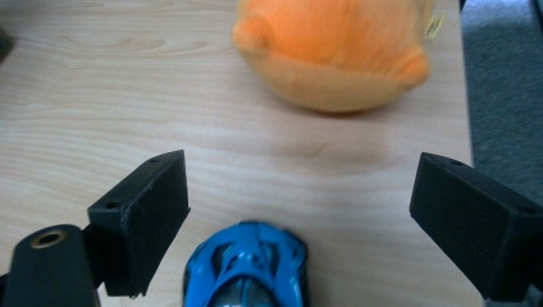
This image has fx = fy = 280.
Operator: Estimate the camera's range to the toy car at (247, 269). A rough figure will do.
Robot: Looks like 0.15 meters.
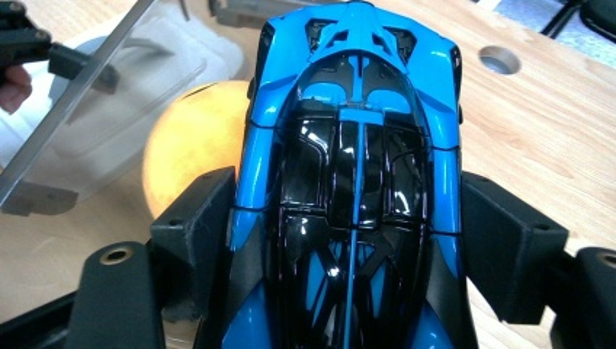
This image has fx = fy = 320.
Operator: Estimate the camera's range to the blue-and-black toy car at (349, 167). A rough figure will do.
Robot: Looks like 0.08 meters.
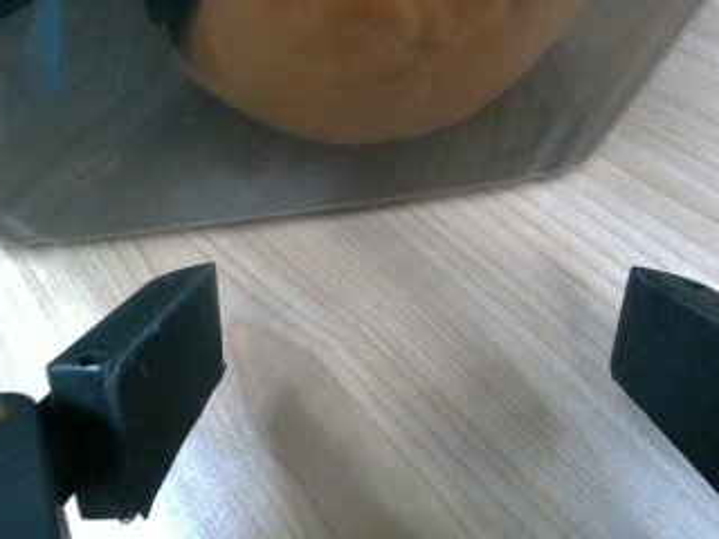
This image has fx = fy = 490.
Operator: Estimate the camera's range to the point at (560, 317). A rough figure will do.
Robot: Looks like 0.13 meters.
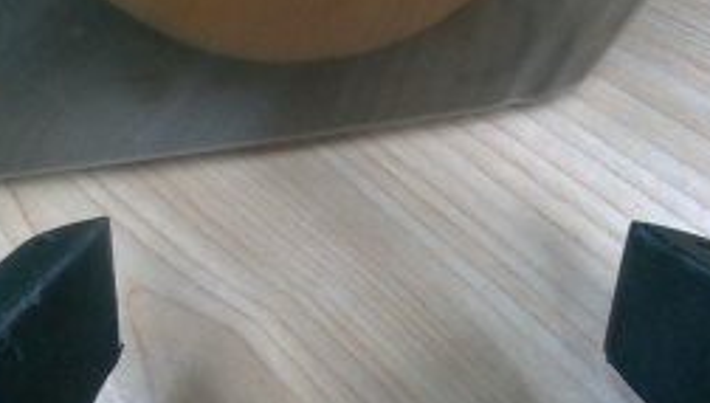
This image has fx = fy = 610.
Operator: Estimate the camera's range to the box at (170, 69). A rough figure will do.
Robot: Looks like 0.11 meters.
